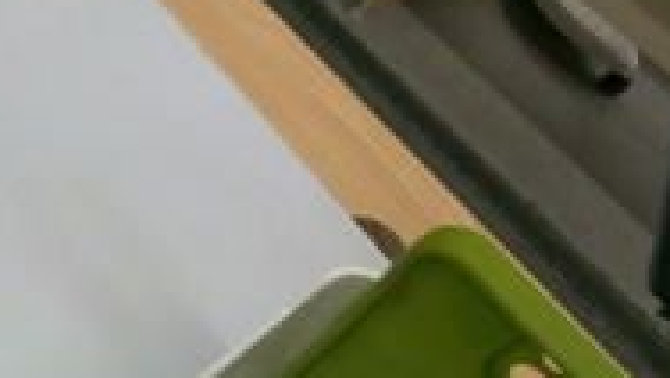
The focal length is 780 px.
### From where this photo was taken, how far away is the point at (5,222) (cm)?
Roughly 32.2 cm.

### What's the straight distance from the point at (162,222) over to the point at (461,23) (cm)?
Roughly 159.6 cm.

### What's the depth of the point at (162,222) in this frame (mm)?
Roughly 359 mm.

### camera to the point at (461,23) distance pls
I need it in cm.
Roughly 185.6 cm.

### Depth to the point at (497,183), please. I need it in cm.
Roughly 155.5 cm.

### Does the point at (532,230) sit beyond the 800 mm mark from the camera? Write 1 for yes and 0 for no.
1

